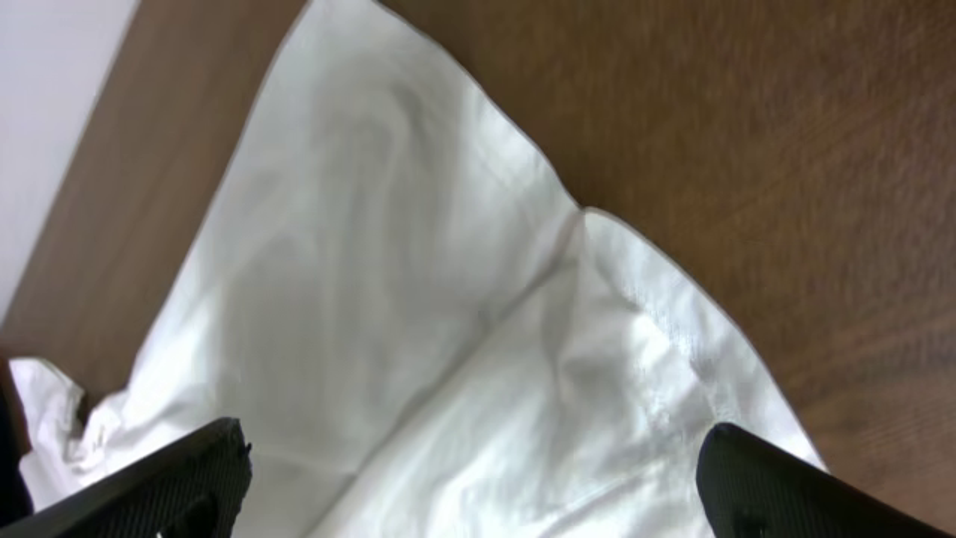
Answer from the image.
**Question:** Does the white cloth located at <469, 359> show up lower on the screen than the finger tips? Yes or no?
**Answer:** No.

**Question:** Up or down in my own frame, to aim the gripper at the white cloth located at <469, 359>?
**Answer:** It's down.

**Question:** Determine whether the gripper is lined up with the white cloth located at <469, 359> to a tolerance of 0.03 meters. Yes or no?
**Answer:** no

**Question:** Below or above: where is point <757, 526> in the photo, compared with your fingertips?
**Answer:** In the photo, point <757, 526> is below the fingertips.

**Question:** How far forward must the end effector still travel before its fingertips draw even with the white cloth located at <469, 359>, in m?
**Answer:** 0.099 meters in the pointing direction.

